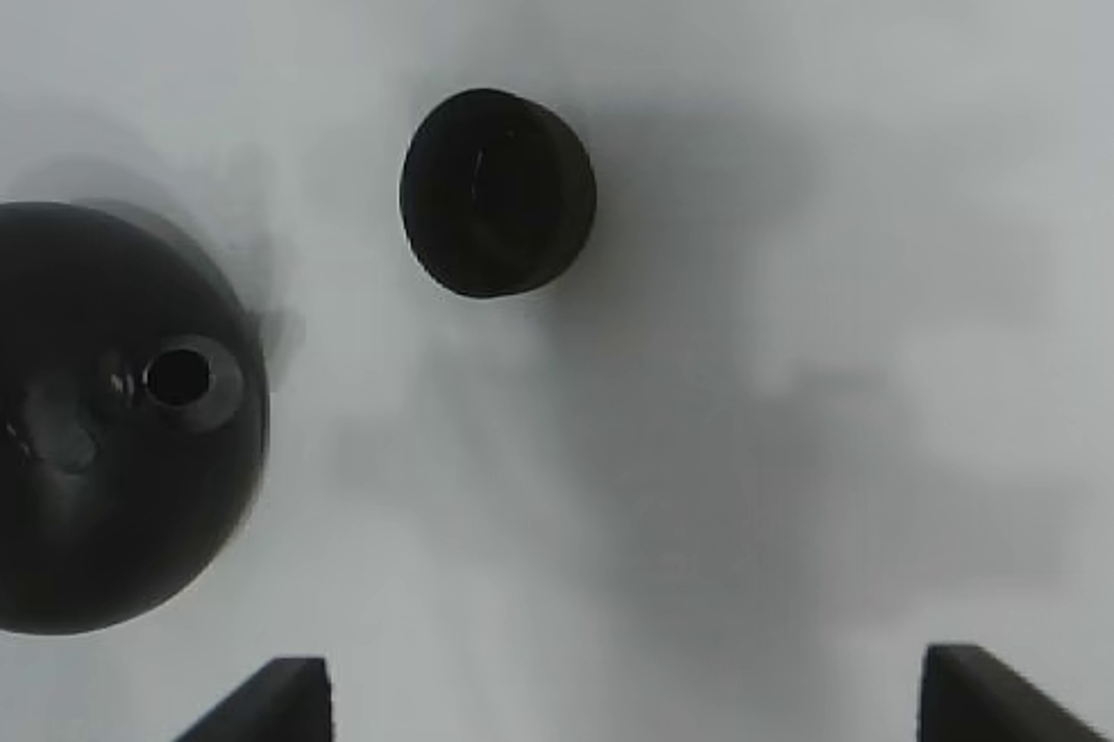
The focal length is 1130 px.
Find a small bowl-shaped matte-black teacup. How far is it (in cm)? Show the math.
Location: (498, 187)
Edges: (498, 91), (498, 296)
Span in pixels = 296 - 91 = 205 px
True span ≈ 4.9 cm
Distance from the camera = focal length · true span / span in pixels = 1130 · 4.9 / 205 = 27.0 cm
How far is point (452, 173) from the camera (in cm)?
28.4
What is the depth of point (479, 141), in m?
0.282
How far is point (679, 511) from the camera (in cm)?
29.5
